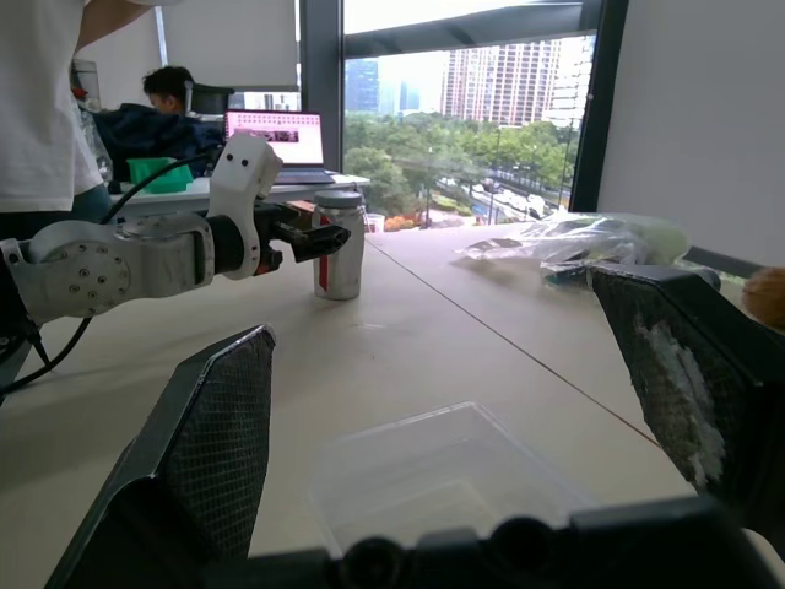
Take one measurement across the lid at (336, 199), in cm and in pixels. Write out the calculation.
Real size ≈ 4.8 cm
Edges: (314, 199), (363, 199)
Apparent size = 363 - 314 = 49 px
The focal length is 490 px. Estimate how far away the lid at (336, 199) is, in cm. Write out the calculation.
Depth = focal length × real size / apparent size = 490 × 4.8 / 49 = 48.0 cm
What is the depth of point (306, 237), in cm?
43.6
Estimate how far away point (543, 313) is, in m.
0.52
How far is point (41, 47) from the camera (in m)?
0.85
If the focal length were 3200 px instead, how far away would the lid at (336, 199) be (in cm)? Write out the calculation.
Depth = focal length × real size / apparent size = 3200 × 4.8 / 49 = 313.5 cm
